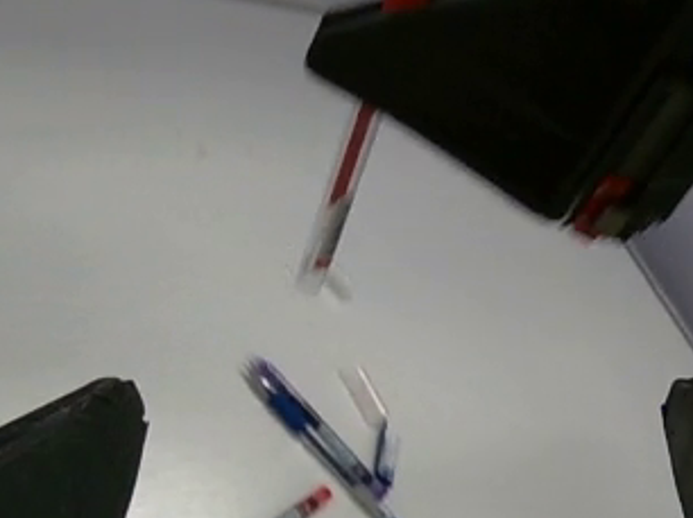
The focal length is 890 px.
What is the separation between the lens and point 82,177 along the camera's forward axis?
59.1 cm

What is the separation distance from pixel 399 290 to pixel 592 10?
1.538 ft

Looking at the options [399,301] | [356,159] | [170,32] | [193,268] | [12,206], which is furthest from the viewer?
[170,32]

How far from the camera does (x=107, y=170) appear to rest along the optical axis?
1.986 feet

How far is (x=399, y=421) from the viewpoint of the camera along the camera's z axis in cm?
58.8

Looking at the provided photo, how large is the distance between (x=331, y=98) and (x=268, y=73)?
0.061 metres

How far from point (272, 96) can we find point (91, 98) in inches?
6.35

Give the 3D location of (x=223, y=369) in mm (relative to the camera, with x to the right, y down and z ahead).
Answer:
(-74, 68, 546)

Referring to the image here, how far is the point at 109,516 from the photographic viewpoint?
0.458 feet

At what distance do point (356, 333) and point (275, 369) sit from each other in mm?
84

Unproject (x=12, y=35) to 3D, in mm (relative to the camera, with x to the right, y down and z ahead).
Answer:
(-229, -154, 643)

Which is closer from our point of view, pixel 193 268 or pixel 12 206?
pixel 12 206

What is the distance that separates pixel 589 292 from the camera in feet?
2.643

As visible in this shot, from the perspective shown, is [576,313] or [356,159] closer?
[356,159]

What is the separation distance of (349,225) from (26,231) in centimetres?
24.5

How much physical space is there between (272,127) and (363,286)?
0.517 feet

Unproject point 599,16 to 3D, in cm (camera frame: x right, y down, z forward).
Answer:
(6.2, -5.9, 21.3)

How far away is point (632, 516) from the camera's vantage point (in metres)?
0.643

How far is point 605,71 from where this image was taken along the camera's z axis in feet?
0.712

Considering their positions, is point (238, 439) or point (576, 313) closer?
point (238, 439)

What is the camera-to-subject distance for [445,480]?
576 mm

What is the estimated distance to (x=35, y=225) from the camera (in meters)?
0.548

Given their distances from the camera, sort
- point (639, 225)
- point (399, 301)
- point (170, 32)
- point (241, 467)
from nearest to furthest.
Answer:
point (639, 225), point (241, 467), point (399, 301), point (170, 32)
